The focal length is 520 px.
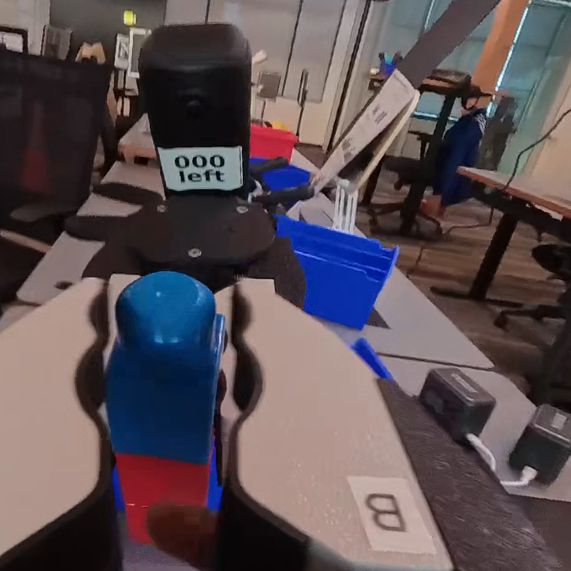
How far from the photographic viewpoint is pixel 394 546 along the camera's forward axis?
69 millimetres

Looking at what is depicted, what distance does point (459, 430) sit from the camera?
657 millimetres

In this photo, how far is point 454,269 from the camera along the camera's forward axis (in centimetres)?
412.7

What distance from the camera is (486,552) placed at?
70 mm

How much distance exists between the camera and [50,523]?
2.38 inches

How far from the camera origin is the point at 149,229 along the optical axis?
0.243m

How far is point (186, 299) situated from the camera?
0.131 meters

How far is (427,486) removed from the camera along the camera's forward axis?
0.079 meters
